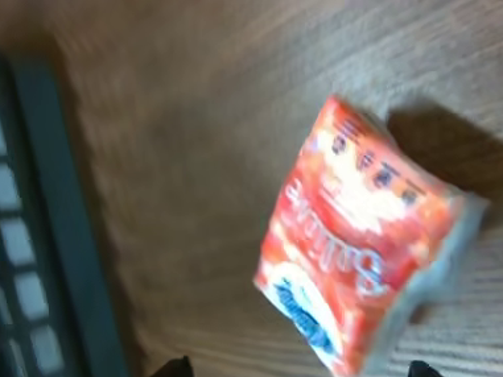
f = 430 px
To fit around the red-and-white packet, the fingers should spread 5.4 cm.
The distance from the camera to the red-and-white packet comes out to 10.8 cm.
